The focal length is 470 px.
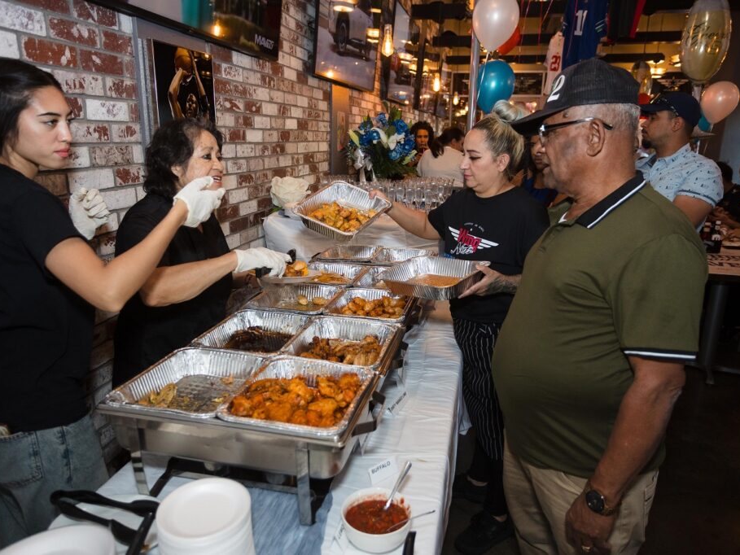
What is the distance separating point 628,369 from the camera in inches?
50.9

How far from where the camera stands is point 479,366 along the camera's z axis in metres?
2.32

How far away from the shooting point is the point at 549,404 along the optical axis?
1431mm

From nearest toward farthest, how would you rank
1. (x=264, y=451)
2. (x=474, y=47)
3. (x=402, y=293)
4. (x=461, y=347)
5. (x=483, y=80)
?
(x=264, y=451), (x=402, y=293), (x=461, y=347), (x=474, y=47), (x=483, y=80)

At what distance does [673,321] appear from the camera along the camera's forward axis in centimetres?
111

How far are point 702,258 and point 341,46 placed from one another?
12.8 feet

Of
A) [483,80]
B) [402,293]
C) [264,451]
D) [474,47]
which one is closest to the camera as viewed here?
[264,451]

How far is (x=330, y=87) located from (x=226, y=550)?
14.0 ft

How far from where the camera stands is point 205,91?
2.56 metres

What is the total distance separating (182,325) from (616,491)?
5.24 feet

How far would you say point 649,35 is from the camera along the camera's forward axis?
10.7 meters

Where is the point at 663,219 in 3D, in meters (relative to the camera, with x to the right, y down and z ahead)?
(0.74, -0.15, 1.18)

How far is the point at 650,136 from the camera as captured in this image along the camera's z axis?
2995 mm

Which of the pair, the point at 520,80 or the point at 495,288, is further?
the point at 520,80

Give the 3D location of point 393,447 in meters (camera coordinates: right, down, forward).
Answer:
(0.08, 0.55, 1.52)

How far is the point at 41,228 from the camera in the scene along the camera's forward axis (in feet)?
3.96

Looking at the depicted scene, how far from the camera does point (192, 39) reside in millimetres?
2446

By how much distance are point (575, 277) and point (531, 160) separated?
267 centimetres

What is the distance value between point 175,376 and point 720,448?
372 centimetres

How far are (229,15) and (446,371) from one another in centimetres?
226

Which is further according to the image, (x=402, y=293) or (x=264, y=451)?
(x=402, y=293)

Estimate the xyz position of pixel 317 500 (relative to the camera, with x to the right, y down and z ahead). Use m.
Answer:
(-0.13, 0.57, 1.20)

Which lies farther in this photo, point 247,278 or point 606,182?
point 247,278
